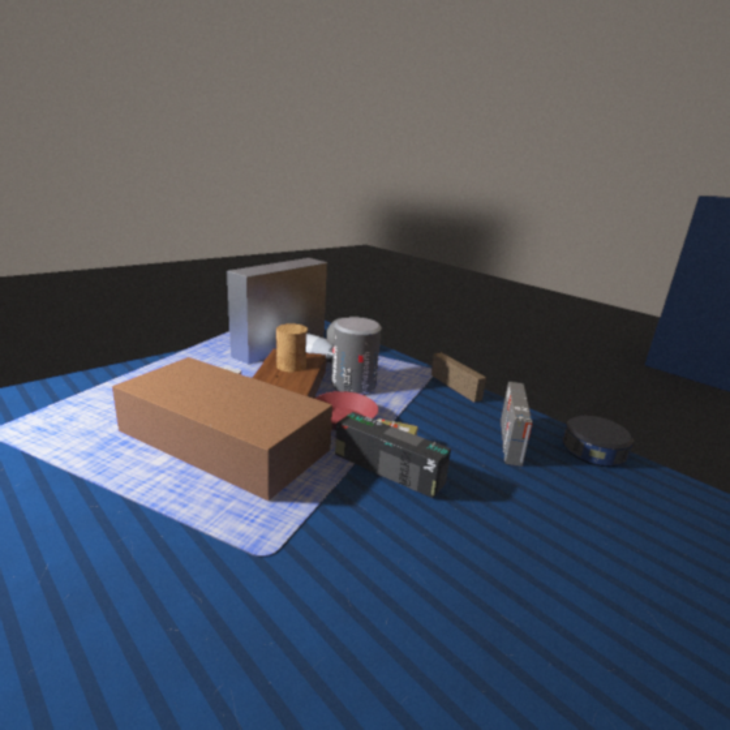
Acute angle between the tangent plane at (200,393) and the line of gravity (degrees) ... 90 degrees
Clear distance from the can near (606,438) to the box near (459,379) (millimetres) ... 142 millimetres
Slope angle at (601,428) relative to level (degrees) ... 0 degrees
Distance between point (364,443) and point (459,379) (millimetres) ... 283 millimetres
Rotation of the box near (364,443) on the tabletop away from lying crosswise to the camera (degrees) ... 33 degrees
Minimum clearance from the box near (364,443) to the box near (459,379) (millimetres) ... 229 millimetres
